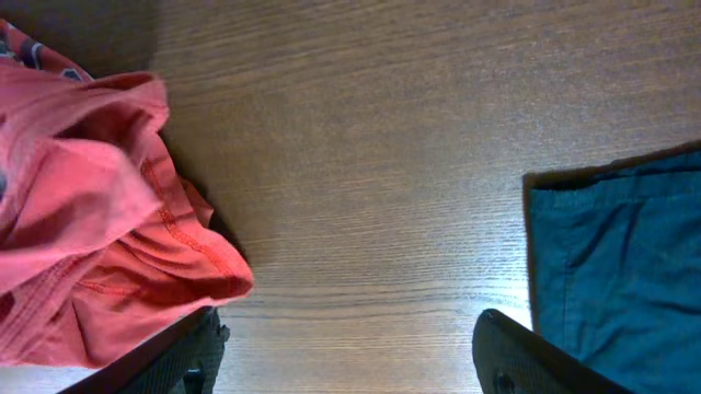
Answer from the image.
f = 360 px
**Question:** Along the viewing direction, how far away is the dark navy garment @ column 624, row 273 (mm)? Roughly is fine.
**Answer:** 213 millimeters

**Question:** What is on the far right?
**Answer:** It is a dark teal-blue piece of fabric.

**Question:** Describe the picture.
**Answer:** A crumpled pinkish-red cloth lies on the left and a dark teal-blue cloth on the right of a brown wooden surface, with two black gripper fingers at the bottom.

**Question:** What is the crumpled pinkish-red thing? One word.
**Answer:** Cloth

